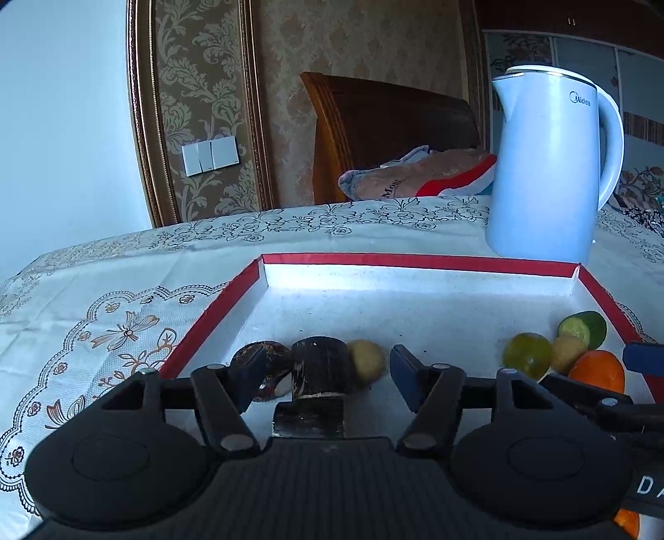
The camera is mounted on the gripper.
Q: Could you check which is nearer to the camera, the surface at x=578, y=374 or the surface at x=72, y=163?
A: The surface at x=578, y=374.
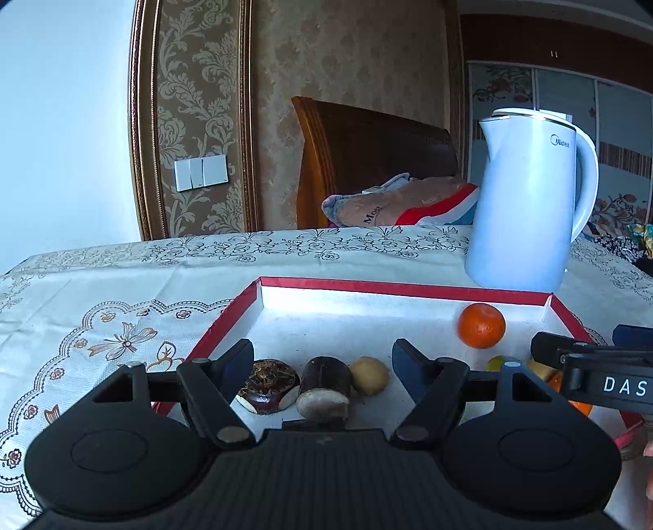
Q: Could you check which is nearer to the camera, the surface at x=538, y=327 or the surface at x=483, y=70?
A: The surface at x=538, y=327.
